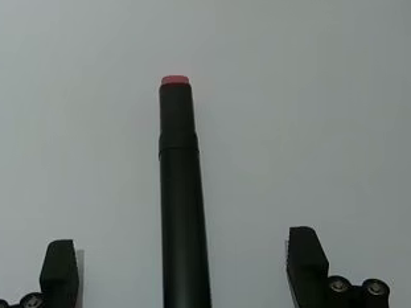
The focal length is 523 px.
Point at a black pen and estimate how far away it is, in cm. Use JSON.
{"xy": [180, 204], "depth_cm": 18.2}
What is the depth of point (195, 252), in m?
0.17
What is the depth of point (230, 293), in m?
0.18
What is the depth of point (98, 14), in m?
0.26
